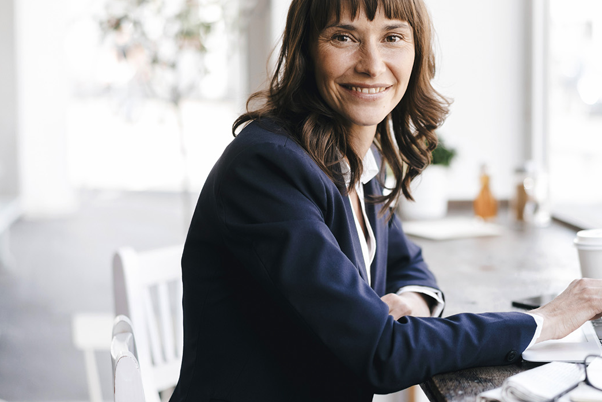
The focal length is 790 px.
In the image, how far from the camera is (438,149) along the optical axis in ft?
8.87

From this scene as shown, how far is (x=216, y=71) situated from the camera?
283cm

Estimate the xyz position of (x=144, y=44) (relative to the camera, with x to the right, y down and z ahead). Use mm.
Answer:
(-540, -542, 2767)

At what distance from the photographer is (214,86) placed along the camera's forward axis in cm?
284

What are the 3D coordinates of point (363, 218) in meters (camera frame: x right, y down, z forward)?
(0.11, 0.03, 1.40)

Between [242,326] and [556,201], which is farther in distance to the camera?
[556,201]

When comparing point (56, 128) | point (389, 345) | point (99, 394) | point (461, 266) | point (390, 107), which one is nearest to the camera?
point (389, 345)

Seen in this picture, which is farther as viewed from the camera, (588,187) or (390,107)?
(588,187)

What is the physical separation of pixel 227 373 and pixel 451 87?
192cm

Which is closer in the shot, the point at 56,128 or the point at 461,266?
the point at 461,266

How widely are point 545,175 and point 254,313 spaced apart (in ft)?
5.46

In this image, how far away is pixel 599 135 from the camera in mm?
3034

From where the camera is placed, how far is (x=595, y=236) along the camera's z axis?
4.67 ft

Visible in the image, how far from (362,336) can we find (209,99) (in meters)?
1.96

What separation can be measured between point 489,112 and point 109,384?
169 centimetres

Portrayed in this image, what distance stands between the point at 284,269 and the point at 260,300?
5.0 inches

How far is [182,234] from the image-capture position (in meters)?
2.96

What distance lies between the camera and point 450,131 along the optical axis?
2871 millimetres

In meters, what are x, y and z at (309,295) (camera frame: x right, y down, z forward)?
(0.01, 0.12, 1.03)

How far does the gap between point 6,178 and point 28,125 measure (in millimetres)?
217

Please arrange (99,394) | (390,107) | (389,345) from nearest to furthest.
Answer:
(389,345)
(390,107)
(99,394)

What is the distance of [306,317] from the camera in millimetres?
1035

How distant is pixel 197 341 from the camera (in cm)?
118
